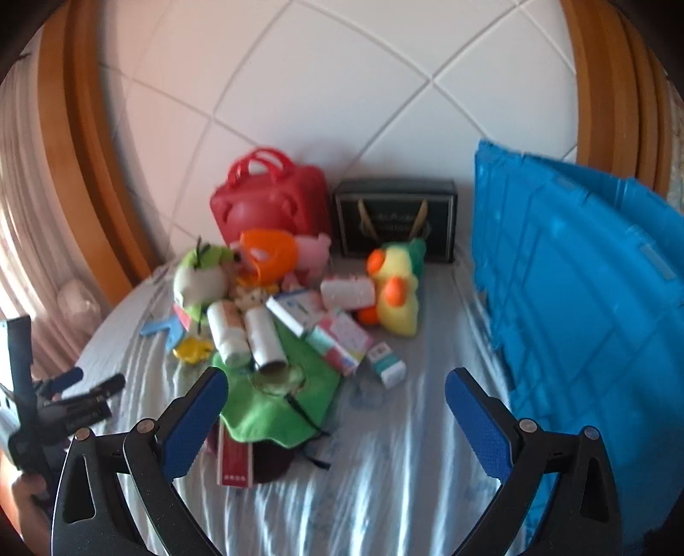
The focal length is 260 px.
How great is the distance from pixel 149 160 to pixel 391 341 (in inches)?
36.74

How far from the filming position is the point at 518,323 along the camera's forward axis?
0.768ft

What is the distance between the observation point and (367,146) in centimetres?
60.1

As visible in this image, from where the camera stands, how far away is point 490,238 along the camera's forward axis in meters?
0.314

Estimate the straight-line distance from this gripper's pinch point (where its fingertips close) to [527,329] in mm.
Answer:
208

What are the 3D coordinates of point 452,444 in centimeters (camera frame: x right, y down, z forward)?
(15.1, 19.9, 28.0)

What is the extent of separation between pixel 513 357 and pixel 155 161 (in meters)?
1.045

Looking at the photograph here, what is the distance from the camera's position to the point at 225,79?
19.54 inches

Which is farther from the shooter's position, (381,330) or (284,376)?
(381,330)

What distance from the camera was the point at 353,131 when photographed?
0.579m

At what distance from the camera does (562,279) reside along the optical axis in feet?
0.497

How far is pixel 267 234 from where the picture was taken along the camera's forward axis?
1.521ft

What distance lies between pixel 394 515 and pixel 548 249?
0.325 m

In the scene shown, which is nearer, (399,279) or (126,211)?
(399,279)

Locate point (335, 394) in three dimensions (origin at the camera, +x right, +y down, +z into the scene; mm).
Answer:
(-2, 154, 376)

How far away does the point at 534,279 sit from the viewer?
0.200 m

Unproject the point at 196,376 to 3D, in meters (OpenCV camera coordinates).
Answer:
(-0.265, 0.159, 0.431)

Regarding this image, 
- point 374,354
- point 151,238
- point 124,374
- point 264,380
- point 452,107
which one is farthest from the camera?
point 151,238

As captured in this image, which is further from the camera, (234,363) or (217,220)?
(217,220)

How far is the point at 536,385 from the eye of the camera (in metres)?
0.183

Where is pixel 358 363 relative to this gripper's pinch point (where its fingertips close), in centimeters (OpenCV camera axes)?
(2.9, 6.4, 23.2)

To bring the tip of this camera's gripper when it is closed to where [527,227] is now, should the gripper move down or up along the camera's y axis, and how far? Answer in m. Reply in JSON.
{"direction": "up", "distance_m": 0.100}

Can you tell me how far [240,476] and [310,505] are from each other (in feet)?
0.305

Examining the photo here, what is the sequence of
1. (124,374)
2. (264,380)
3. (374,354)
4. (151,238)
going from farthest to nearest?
(151,238), (124,374), (374,354), (264,380)

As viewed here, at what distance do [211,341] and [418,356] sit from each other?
37.8 centimetres

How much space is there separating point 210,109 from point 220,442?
79.4 centimetres

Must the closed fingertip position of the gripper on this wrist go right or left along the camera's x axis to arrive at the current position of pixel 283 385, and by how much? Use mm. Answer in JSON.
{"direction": "left", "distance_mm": 73}
